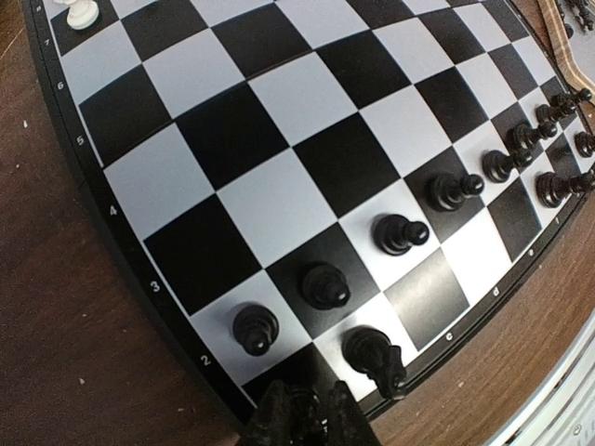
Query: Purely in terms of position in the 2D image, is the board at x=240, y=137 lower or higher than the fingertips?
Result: higher
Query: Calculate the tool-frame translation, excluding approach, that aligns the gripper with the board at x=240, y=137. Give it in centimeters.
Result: 2.5 cm left, then 7.3 cm up
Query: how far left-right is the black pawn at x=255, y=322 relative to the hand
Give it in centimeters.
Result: 1.8 cm left
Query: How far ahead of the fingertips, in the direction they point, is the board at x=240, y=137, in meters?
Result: ~0.049 m
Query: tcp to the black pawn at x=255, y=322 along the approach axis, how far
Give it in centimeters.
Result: ~1.3 cm
